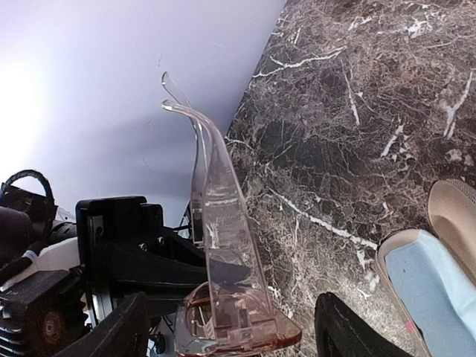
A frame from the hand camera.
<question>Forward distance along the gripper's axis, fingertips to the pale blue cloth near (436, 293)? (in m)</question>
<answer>0.021 m in the pointing direction.</answer>
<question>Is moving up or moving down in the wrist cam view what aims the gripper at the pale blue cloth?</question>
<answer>It's down.</answer>
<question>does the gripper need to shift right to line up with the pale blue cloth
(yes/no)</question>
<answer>Yes.</answer>
